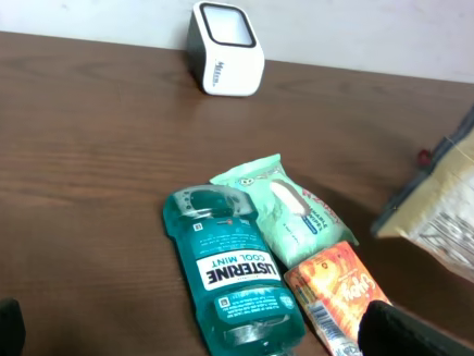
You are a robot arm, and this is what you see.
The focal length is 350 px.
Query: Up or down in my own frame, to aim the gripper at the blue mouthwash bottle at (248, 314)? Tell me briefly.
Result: Shift down.
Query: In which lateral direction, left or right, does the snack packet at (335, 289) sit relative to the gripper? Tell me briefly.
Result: I'm going with right.
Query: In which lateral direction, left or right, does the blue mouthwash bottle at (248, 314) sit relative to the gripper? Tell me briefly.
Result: I'm going with right.
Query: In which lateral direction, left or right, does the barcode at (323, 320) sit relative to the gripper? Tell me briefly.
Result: I'm going with right.
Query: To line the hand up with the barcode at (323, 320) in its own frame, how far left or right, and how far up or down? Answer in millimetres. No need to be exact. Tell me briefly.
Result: The gripper should go 92 mm right and 109 mm down.
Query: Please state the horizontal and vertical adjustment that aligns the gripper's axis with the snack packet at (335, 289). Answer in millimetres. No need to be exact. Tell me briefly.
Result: The gripper should go 99 mm right and 89 mm down.
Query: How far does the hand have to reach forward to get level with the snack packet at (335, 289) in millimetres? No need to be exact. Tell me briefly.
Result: The snack packet at (335, 289) is 116 mm ahead.
